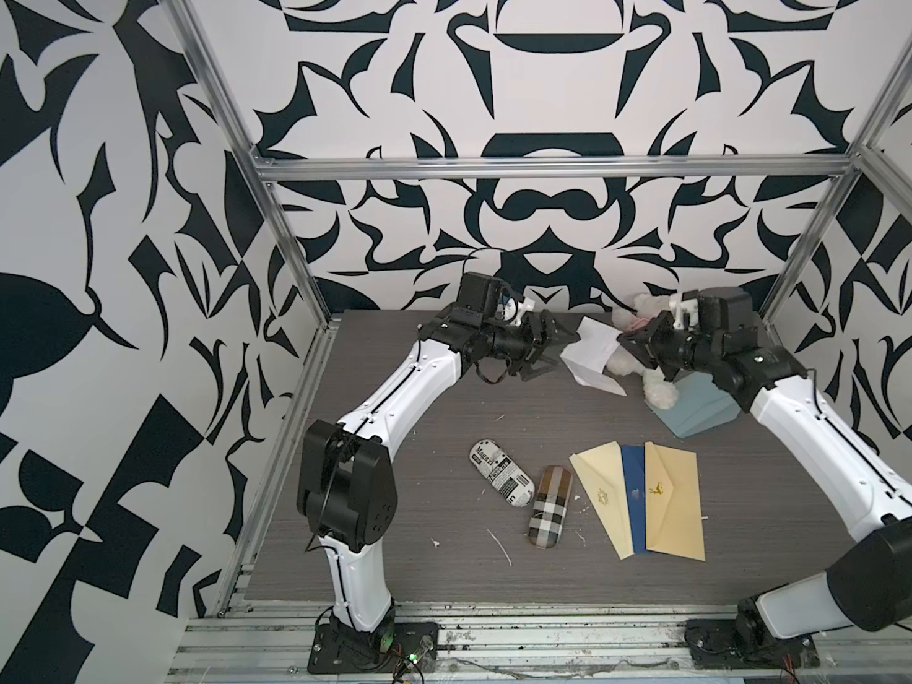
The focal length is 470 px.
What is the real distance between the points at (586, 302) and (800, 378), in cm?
73.7
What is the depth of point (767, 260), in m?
1.134
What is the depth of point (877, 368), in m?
0.885
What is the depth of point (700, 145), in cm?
92.8
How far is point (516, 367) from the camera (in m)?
0.771
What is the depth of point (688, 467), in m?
0.960
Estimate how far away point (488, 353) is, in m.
0.733
